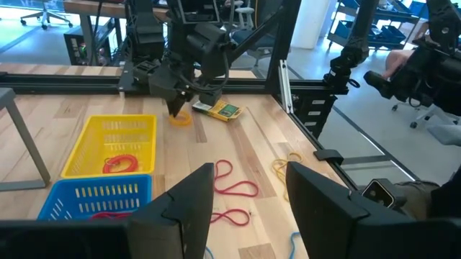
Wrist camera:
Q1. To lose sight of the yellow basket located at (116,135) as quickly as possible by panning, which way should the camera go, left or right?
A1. right

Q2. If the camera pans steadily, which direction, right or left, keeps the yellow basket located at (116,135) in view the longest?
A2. left

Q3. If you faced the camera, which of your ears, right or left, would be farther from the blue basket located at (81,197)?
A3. left

